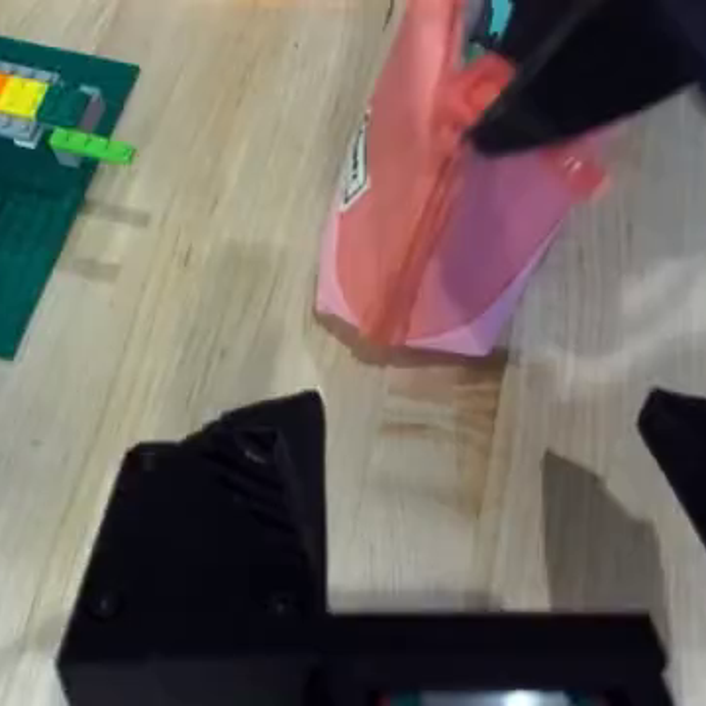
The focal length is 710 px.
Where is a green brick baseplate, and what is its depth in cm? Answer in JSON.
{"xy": [89, 146], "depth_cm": 27.3}
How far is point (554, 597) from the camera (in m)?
0.269
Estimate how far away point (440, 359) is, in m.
0.302
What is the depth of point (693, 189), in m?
0.334
